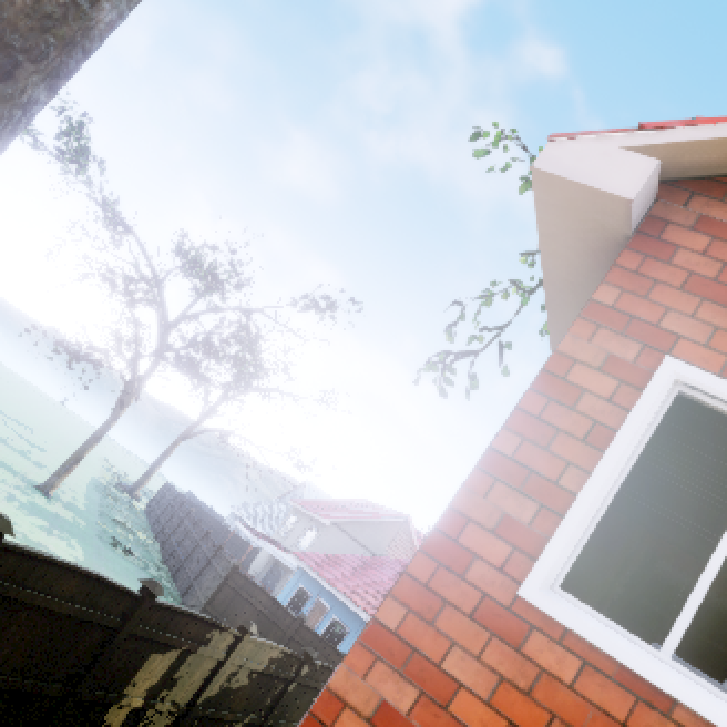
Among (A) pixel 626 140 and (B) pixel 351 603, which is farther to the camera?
(B) pixel 351 603

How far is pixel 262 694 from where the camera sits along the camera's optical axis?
46.2ft

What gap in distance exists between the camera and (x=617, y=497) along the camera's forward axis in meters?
3.34

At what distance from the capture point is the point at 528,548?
10.6 ft

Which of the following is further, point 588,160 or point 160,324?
point 160,324

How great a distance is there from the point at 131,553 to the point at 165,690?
19.3 meters

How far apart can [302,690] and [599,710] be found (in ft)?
46.7

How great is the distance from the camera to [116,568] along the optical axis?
24.3 m

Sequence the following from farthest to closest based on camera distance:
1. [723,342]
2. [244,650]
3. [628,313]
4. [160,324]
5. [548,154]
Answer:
[160,324] → [244,650] → [548,154] → [628,313] → [723,342]

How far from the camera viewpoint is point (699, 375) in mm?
3375

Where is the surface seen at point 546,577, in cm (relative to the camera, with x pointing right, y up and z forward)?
(83, -97, 312)

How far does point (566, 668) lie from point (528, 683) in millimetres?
173

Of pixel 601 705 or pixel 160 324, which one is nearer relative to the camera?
pixel 601 705

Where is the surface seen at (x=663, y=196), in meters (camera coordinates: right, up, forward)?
(1.71, 0.94, 3.98)

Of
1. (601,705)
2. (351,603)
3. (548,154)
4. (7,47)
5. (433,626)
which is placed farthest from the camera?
(351,603)

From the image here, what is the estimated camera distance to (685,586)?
5.20 m

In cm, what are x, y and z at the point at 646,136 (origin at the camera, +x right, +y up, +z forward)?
(155, 123, 384)

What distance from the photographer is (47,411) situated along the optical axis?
80.1 meters

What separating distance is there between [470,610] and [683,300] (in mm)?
1923

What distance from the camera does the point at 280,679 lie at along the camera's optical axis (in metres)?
14.4

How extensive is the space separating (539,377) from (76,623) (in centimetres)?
765

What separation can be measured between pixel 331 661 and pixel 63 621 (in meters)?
14.0

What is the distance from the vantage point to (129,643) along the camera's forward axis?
9972mm
